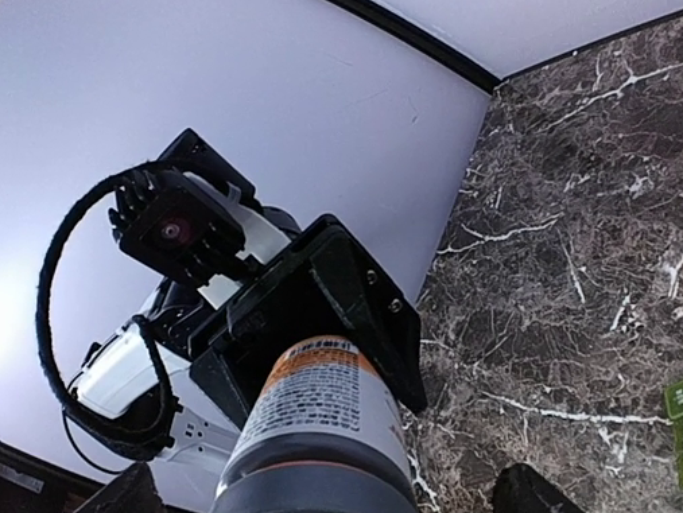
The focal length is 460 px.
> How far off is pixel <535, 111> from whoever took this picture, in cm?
I'd say 67.1cm.
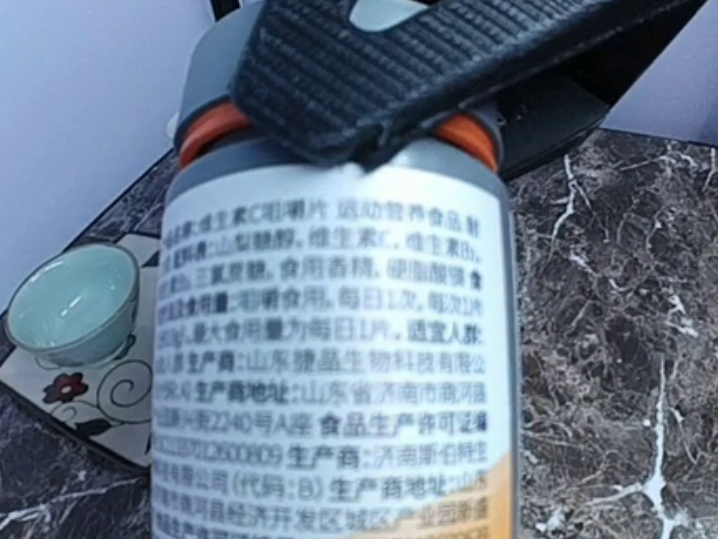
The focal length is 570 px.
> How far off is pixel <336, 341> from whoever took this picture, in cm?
I'd say 6.0cm.
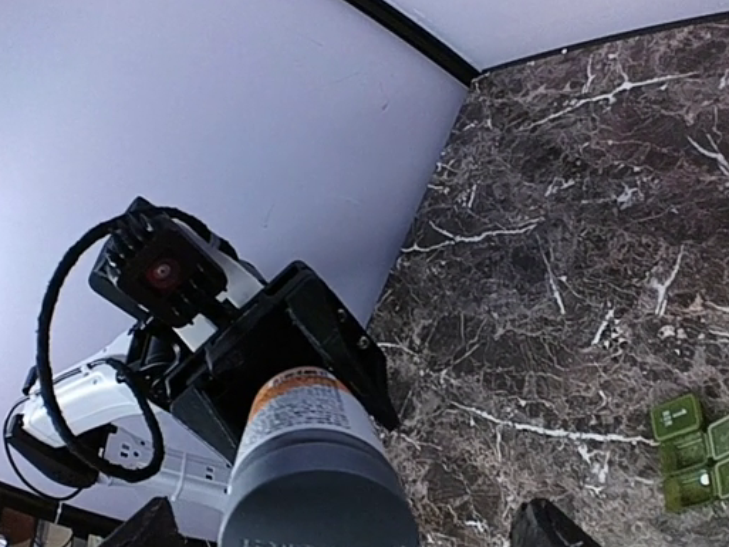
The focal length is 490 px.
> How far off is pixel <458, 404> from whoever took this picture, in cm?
I'd say 55.2cm.
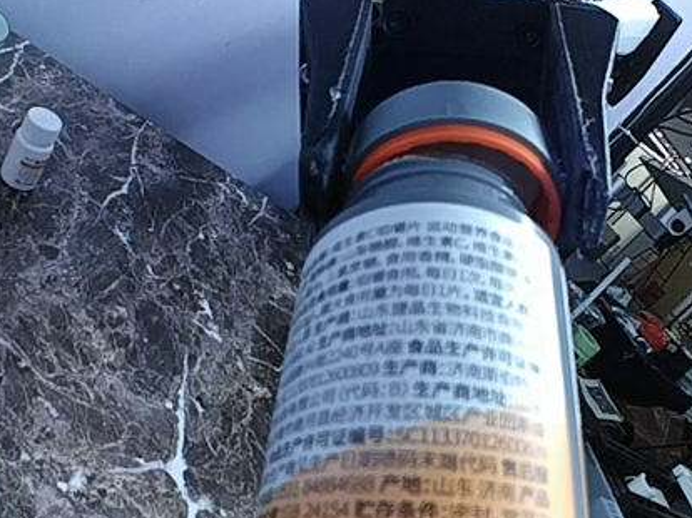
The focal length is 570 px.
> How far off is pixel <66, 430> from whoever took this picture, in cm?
I'd say 28.6cm.
